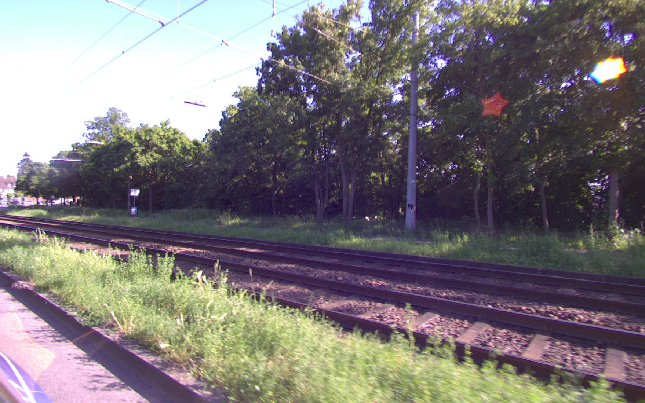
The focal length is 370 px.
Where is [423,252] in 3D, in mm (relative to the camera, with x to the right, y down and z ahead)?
(2649, 1305, 9791)

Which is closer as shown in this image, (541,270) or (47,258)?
(47,258)

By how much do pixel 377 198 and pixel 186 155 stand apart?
1285 inches

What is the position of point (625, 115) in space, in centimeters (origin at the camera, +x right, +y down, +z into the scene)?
(1019, -281, 1270)

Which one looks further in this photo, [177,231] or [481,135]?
[177,231]

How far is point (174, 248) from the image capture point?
504 inches

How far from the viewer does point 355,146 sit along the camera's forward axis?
2070cm

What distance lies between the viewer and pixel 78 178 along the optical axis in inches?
2333

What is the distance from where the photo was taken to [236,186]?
3737cm

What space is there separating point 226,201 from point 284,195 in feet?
29.9

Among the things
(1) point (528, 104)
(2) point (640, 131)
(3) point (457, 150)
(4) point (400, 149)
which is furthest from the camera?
(4) point (400, 149)

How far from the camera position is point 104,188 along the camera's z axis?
178ft

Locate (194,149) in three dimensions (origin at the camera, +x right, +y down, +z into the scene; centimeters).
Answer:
(-1641, -655, 4622)

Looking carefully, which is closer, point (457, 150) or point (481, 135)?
point (481, 135)

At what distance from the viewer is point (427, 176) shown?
2351 cm

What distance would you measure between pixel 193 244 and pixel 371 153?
1207cm

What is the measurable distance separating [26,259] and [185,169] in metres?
41.5

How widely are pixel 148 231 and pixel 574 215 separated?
22.5 meters

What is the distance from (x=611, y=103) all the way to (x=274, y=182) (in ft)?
101

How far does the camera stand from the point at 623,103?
43.6ft

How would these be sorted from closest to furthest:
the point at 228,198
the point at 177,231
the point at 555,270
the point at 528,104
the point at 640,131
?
1. the point at 555,270
2. the point at 640,131
3. the point at 528,104
4. the point at 177,231
5. the point at 228,198

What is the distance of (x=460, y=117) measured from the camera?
47.1ft

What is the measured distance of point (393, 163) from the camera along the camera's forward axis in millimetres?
28120
